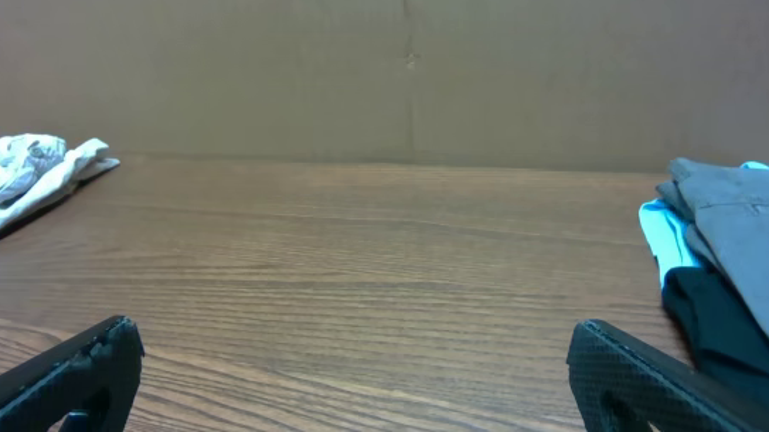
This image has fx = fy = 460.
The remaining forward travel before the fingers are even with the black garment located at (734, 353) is 14 centimeters.
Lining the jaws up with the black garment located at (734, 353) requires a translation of 23 centimeters to the right and 14 centimeters down.
